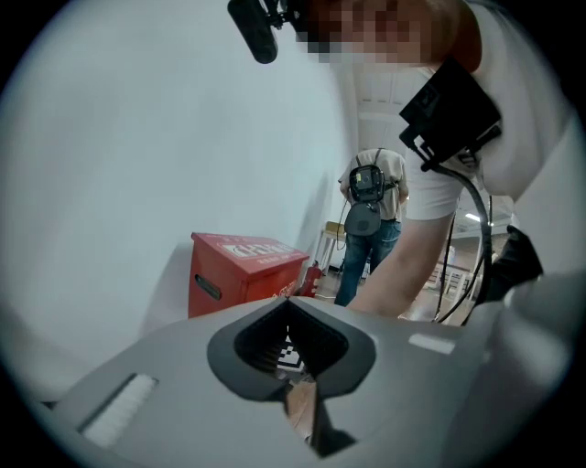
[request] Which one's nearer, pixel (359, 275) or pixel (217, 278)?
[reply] Pixel (217, 278)
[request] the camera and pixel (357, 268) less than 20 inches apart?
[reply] No
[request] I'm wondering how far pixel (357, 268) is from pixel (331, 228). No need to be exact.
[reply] 26 inches
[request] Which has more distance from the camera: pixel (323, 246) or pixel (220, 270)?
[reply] Pixel (323, 246)
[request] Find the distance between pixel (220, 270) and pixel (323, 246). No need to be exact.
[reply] 54 inches
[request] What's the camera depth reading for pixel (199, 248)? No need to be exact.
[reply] 10 inches
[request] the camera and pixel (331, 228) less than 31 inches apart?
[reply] No
